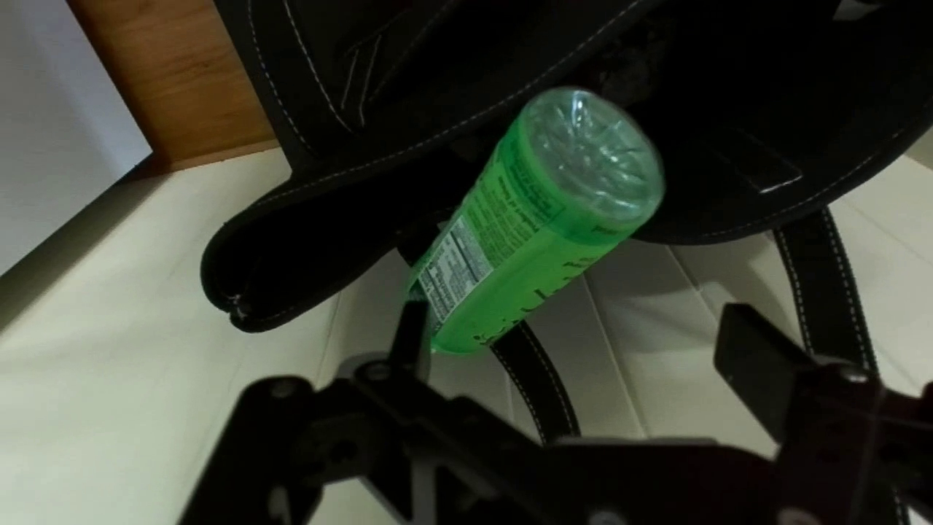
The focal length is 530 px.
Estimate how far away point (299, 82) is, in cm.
28.8
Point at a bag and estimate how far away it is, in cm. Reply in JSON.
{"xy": [775, 95], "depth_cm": 37.8}
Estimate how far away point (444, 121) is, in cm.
26.3
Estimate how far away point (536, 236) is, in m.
0.213
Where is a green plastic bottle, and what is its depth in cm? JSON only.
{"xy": [565, 194], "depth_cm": 19.5}
